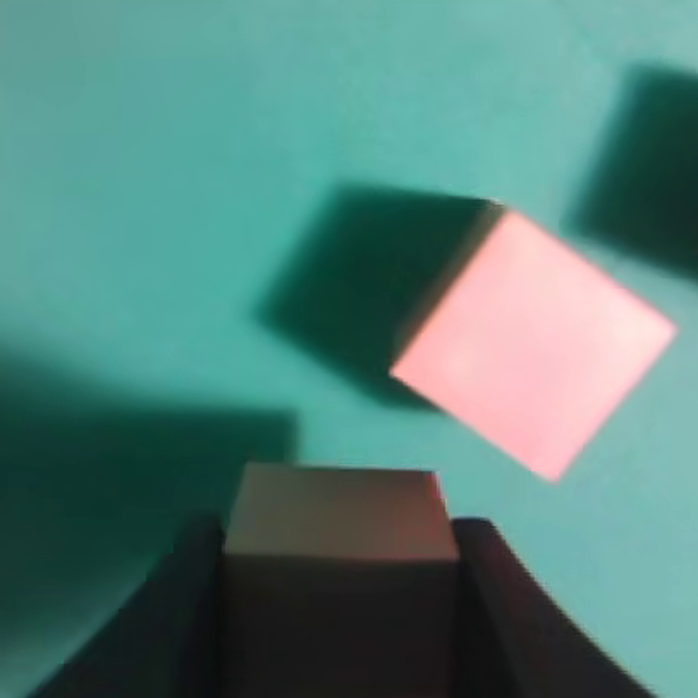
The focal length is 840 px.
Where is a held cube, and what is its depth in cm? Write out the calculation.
Position in the image: (334, 621)
Endpoints: (222, 611), (453, 619)
Span in the image = √((453 - 222)² + (619 - 611)²) = 231 px
Physical span ≈ 2.9 cm
Distance = focal length × physical span / span in the image = 840 × 2.9 / 231 = 10.5 cm
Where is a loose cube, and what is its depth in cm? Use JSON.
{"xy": [533, 341], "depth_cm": 12.3}
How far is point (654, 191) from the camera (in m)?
0.147
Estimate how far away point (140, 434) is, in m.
0.164
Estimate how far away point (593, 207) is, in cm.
14.8
